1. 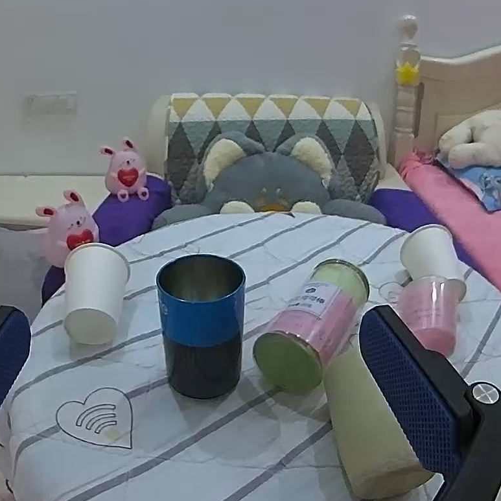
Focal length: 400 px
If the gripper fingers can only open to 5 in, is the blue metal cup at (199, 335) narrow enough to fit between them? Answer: yep
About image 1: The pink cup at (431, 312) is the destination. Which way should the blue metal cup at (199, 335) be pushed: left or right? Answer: right
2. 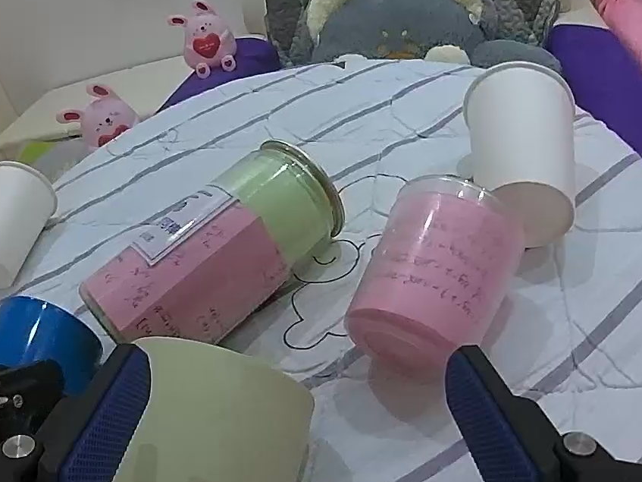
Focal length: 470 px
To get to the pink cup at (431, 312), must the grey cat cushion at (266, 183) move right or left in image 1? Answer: right
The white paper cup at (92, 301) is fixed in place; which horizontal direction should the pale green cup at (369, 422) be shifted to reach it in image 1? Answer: left
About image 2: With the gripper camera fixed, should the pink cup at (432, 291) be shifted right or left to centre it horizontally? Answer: left
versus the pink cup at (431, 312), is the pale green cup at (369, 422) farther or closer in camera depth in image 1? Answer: closer
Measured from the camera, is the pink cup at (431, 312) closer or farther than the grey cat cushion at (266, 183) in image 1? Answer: closer
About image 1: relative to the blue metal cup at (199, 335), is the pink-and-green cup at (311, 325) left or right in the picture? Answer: right
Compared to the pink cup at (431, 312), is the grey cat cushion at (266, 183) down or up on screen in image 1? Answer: up
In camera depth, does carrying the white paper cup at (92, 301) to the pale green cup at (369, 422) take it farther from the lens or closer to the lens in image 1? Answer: closer
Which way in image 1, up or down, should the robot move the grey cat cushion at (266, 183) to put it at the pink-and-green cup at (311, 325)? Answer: down
